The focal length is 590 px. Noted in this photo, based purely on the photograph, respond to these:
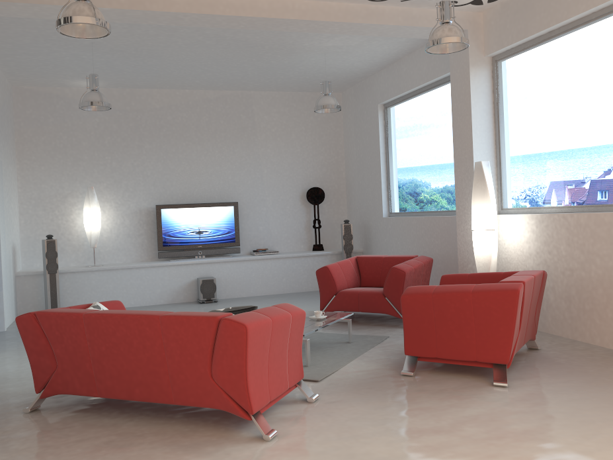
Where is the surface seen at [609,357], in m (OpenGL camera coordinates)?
(2.53, -1.06, -4.94)

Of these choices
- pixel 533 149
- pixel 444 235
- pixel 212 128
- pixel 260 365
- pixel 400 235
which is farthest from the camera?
pixel 212 128

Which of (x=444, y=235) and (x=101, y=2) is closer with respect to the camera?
(x=101, y=2)

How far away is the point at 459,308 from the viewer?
4463mm

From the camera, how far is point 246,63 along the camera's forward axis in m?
8.34

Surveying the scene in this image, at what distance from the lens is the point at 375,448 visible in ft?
10.7

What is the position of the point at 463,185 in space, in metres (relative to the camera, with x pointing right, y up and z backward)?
(1.83, 0.52, -6.87)

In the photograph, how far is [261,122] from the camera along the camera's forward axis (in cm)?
1028

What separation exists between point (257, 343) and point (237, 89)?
7254mm

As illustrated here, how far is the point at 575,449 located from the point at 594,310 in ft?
8.38

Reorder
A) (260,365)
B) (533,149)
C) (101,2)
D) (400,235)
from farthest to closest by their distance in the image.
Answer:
(400,235)
(533,149)
(101,2)
(260,365)

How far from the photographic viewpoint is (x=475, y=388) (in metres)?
4.24

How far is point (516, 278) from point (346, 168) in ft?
21.1

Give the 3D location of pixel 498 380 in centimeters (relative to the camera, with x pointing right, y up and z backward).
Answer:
(140, -109, -429)

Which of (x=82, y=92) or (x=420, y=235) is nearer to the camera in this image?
(x=420, y=235)

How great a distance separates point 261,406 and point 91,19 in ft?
9.40

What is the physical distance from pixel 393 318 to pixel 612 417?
143 inches

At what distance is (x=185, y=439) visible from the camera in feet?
11.5

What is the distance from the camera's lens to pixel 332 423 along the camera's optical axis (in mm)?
3658

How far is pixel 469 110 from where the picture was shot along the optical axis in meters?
6.66

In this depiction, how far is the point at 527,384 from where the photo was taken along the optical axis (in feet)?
14.1

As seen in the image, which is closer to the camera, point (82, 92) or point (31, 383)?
point (31, 383)

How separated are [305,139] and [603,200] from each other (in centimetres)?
600
